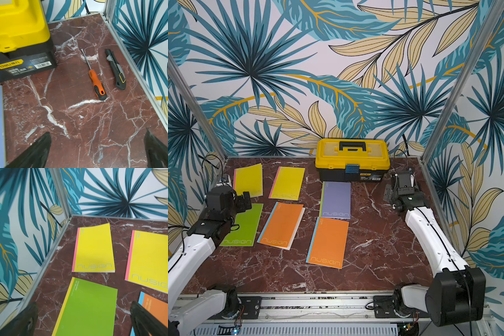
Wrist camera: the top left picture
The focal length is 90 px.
fingertip-to-screwdriver at (95, 81) distance (m) = 0.205
L/R offset from the jaws to the utility knife at (116, 69) (m; use signs: + is right) = +0.065
approach-axis distance from the jaw tips to the utility knife at (116, 69) (m) = 0.250
